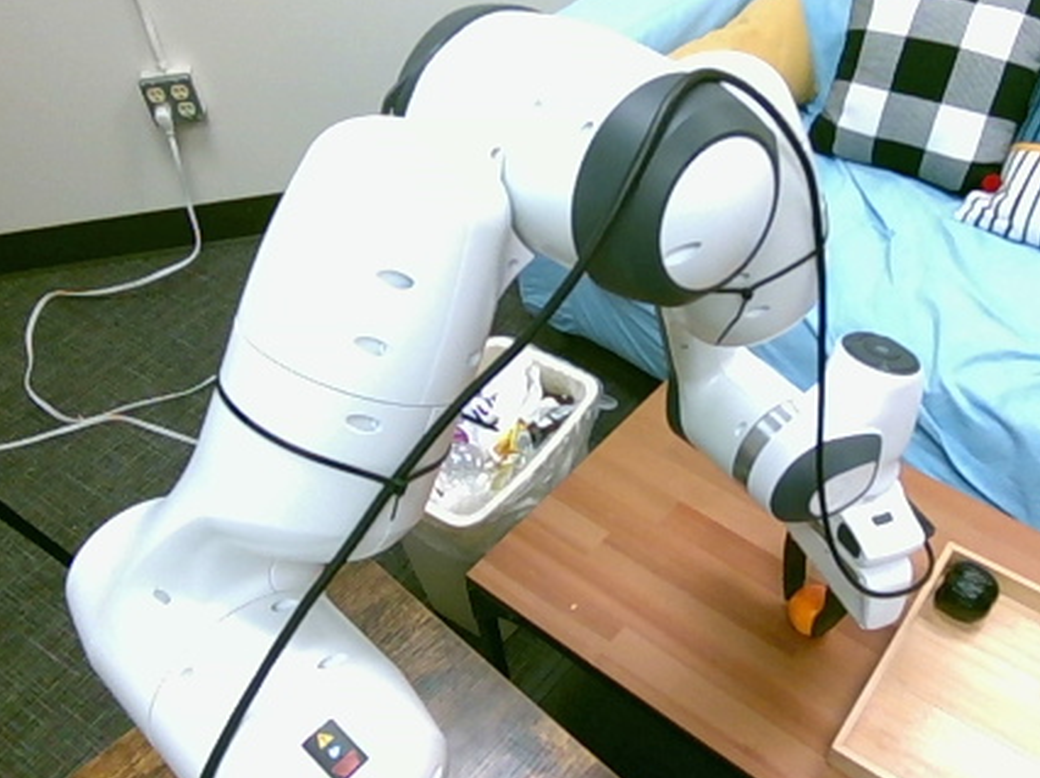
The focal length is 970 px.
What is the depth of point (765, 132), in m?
0.424
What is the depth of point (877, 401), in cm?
77.8
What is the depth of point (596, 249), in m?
0.426
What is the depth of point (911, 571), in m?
0.857
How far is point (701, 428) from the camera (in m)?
0.816
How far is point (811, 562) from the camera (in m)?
1.003
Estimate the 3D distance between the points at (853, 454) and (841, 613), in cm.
25.2
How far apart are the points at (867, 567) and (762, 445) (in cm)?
16.9
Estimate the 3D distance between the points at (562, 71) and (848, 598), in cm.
61.3
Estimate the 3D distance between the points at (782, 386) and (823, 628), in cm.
29.8
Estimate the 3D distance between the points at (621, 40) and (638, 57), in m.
0.024
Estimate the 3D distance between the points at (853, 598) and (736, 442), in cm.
21.5
